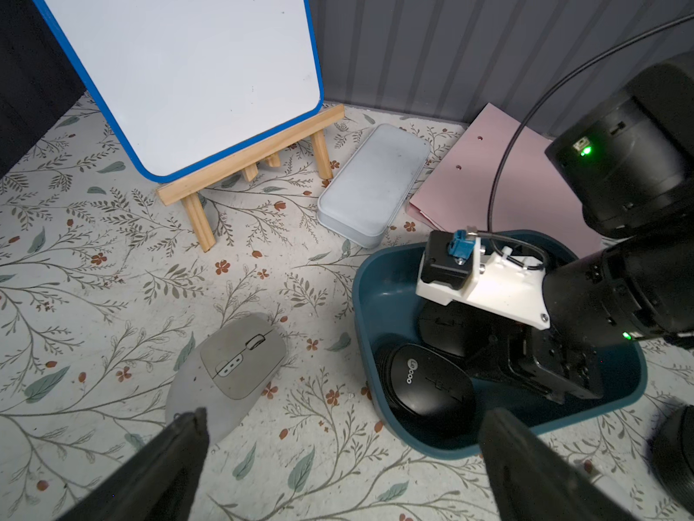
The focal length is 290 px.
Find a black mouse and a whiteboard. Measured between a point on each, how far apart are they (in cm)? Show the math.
Black mouse: pixel (454, 339), depth ≈ 29.5 cm
Whiteboard: pixel (200, 77), depth ≈ 25.5 cm
Offset in the image plane ≈ 32.8 cm
Depth offset = 29.5 - 25.5 = 4.0 cm
Straight-line distance = sqrt(offset in the image plane^2 + depth offset^2) = sqrt(32.8^2 + 4.0^2) = 33.0 cm
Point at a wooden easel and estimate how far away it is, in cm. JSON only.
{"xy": [180, 190], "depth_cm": 26.3}
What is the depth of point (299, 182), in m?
0.402
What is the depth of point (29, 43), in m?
0.410
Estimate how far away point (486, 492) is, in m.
0.241
